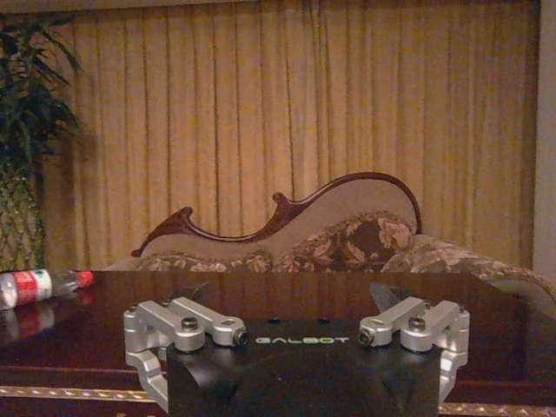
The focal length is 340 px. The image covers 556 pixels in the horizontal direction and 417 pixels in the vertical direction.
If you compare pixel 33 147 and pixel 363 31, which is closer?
pixel 33 147

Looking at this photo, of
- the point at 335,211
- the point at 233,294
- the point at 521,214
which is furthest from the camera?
the point at 521,214

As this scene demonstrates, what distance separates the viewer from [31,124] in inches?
75.18

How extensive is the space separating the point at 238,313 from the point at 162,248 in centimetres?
152.9

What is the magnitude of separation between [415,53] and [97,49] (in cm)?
234.6

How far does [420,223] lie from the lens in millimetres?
1932

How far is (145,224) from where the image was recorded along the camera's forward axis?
2634mm

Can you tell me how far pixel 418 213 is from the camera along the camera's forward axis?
193.6 cm

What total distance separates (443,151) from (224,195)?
63.90 inches

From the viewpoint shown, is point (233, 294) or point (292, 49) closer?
point (233, 294)

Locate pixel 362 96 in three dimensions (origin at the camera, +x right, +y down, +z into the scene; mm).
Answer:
(637, -823, 2442)

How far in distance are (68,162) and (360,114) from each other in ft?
7.36

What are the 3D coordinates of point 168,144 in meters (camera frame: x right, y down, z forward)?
(-0.792, -0.499, 2.553)

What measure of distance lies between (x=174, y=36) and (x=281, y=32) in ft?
2.62

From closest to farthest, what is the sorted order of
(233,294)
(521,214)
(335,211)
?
(233,294)
(335,211)
(521,214)

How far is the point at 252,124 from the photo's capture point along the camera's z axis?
2.50m

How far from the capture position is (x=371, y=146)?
2465 mm

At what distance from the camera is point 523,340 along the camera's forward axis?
1.500ft

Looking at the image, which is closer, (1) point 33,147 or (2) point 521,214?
(1) point 33,147

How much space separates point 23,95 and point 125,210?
1.01 meters

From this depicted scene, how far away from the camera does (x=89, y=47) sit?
2546 mm

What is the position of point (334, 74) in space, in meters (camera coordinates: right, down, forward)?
(0.438, -0.987, 2.445)

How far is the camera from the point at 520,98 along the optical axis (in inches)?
93.00
